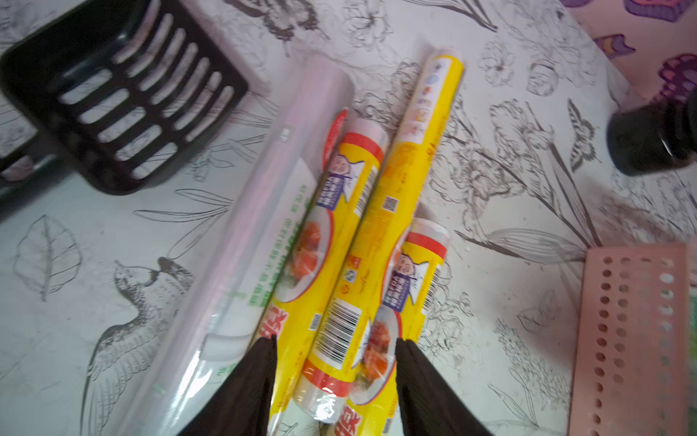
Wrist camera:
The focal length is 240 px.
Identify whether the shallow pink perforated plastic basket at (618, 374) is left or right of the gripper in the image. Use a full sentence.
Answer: The lateral correction needed for the shallow pink perforated plastic basket at (618, 374) is to the right.
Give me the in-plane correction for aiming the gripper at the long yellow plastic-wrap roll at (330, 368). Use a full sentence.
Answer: The end effector points straight at the long yellow plastic-wrap roll at (330, 368) after shifting 0.4cm to the left and 7.5cm down.
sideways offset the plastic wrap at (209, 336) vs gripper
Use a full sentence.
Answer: Lining my fingers up with the plastic wrap at (209, 336) takes a sideways move of 7.3cm to the left.
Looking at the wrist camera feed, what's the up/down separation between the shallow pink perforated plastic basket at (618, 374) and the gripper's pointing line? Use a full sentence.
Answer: In the eye-in-hand camera, the up/down gap between the gripper's aim and the shallow pink perforated plastic basket at (618, 374) is 16.2cm down.
